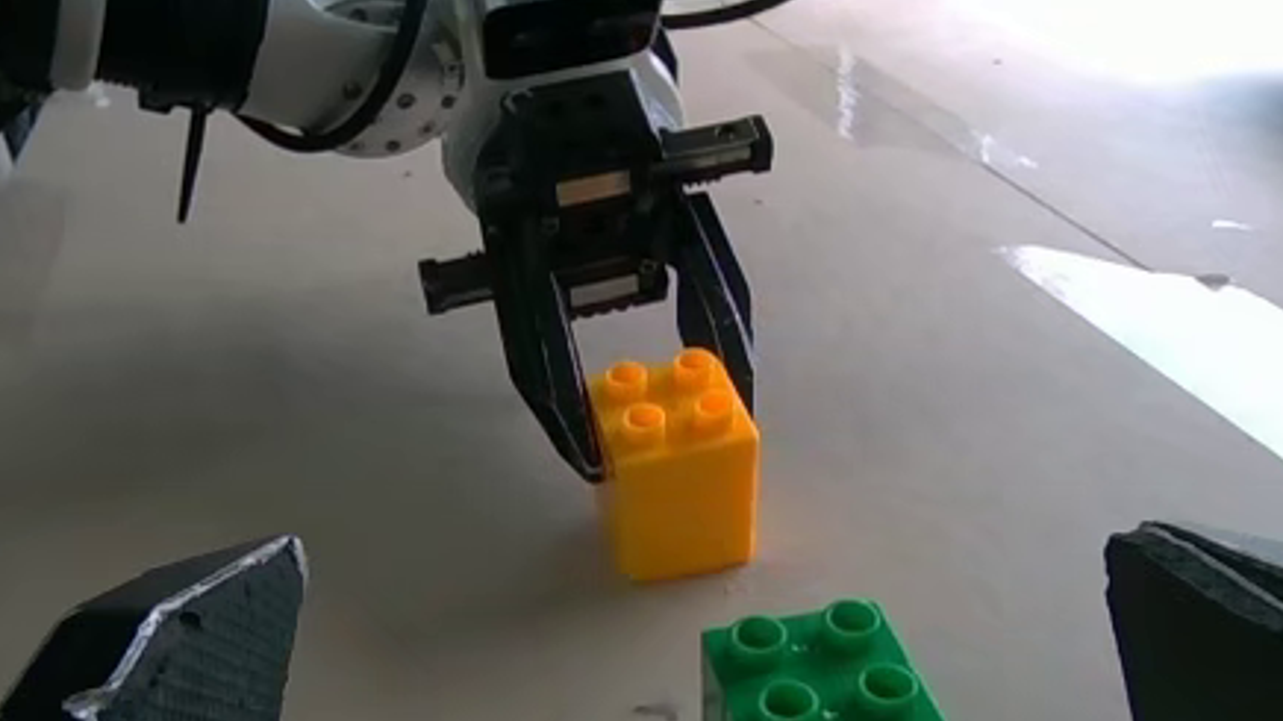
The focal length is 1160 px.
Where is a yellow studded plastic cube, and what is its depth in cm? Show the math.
Location: (675, 422)
Edges: (672, 364), (684, 575)
Apparent size = √((684 − 672)² + (575 − 364)²) = 211 px
True size ≈ 4.8 cm
Depth = focal length × true size / apparent size = 1160 × 4.8 / 211 = 26.4 cm
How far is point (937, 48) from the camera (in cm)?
61.2
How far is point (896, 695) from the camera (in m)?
0.182
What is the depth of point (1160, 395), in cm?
31.3
